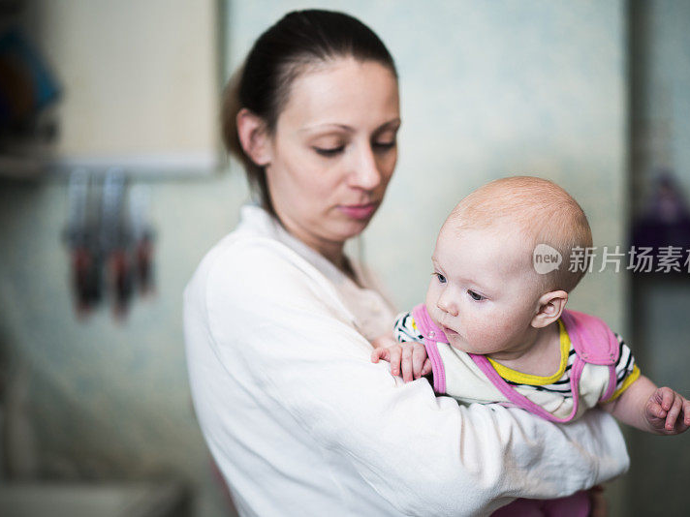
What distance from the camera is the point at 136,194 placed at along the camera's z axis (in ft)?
4.91

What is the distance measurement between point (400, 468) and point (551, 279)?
0.19 meters

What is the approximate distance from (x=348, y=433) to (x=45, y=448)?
56.8 inches

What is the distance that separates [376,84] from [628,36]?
29 cm

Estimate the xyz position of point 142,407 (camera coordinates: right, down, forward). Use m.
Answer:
(-0.53, 0.39, 1.54)

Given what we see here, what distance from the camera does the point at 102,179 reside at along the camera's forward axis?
1.50 meters

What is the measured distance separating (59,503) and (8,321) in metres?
0.51

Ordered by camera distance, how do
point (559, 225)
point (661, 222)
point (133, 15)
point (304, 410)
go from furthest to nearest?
1. point (133, 15)
2. point (661, 222)
3. point (304, 410)
4. point (559, 225)

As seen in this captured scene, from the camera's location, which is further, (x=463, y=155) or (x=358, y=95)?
(x=463, y=155)

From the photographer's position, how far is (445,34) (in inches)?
26.5

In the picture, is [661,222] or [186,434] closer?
[661,222]

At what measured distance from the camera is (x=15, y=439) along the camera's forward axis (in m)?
1.53

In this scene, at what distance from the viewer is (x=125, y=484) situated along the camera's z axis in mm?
1552

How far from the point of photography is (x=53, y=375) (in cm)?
160

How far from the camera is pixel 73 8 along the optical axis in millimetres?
1404

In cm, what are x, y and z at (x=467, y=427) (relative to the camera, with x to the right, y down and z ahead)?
(10, 14, 47)

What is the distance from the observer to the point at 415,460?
0.47m

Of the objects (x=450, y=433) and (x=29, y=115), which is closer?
(x=450, y=433)

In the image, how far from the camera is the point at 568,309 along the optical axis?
52 centimetres

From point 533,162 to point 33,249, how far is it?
1.43 meters

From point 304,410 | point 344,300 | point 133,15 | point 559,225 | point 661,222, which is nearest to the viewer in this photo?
point 559,225

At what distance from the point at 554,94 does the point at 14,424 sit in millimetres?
1517

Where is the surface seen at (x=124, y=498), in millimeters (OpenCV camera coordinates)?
(-544, 593, 1465)
